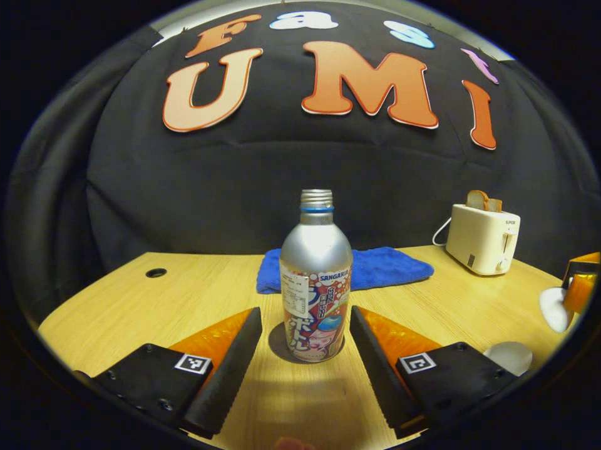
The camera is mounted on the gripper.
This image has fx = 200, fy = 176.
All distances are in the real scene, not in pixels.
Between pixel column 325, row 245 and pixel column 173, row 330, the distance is 0.186 m.
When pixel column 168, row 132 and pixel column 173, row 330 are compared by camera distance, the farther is pixel column 168, row 132.
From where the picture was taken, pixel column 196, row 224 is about 0.332 m away.
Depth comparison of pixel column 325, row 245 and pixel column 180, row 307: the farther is pixel column 180, row 307.
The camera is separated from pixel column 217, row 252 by 0.352 m.
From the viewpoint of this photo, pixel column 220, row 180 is 0.309 m away.
